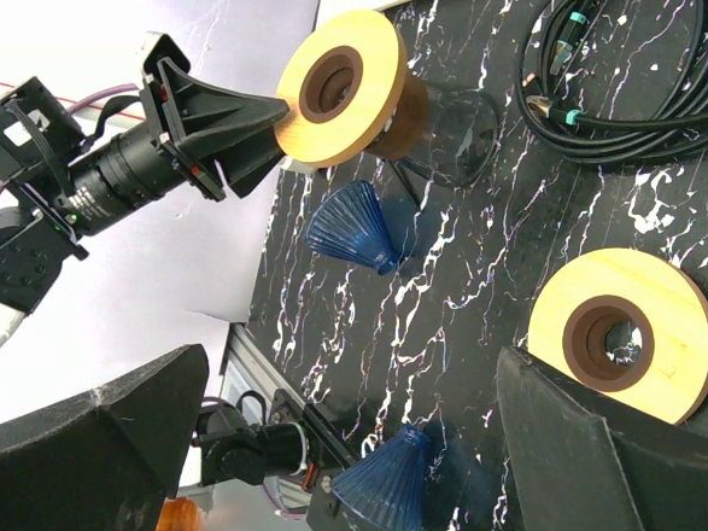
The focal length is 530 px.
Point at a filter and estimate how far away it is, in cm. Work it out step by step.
Position in the image: (379, 488)
Edge pixels: (371, 453), (421, 518)
Size in the image = √((421 − 371)² + (518 − 453)²) = 82 px
Physical size ≈ 7.0 cm
Depth = focal length × physical size / size in the image = 530 × 7.0 / 82 = 45.2 cm
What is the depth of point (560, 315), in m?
0.357
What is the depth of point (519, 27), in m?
0.439
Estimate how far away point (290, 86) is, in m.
0.405
